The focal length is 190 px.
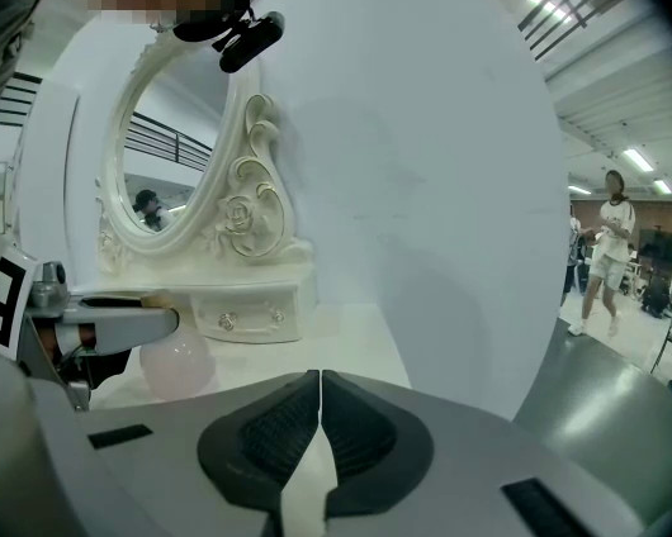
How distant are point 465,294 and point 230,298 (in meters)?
0.419

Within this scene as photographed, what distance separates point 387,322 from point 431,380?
0.193m

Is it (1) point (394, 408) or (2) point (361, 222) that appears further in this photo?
(2) point (361, 222)

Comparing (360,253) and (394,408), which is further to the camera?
(360,253)

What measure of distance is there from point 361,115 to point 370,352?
0.401 m

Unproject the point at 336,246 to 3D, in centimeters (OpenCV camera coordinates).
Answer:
(0.1, -4.1, 35.4)

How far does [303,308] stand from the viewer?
0.844 ft

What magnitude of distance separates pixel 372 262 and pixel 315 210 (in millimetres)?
144

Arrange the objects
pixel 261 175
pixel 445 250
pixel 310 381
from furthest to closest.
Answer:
pixel 445 250, pixel 261 175, pixel 310 381

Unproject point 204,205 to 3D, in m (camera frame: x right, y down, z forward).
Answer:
(-0.249, -0.123, 0.309)

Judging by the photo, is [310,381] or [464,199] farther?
[464,199]

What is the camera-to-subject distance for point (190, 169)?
3.454 m

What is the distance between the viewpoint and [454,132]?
302mm

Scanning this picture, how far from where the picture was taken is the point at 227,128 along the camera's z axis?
275 mm

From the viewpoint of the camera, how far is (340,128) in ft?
1.034

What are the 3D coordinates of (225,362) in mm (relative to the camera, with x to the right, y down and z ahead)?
(-133, 115, 194)

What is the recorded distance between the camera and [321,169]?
33.2 cm

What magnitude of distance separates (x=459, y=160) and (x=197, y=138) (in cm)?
544.4

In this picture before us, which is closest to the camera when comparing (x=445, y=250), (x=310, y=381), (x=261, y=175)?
(x=310, y=381)

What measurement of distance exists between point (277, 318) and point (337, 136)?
334 millimetres

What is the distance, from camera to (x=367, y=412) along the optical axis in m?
0.068

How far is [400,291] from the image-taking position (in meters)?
0.358

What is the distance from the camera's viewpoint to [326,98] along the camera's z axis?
0.301 metres
